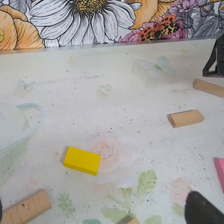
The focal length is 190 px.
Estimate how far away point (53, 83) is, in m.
0.47
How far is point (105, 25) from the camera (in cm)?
59.7
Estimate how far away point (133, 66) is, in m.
0.55
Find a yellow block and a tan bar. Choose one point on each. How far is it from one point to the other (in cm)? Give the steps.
Yellow block: pixel (82, 161), depth ≈ 33.1 cm
Tan bar: pixel (24, 213), depth ≈ 27.3 cm
Difference across the image ≈ 9.4 cm
Depth difference = 33.1 − 27.3 = 5.8 cm
Distance = √(difference across the image² + depth difference²) = √(9.4² + 5.8²) = 11.0 cm
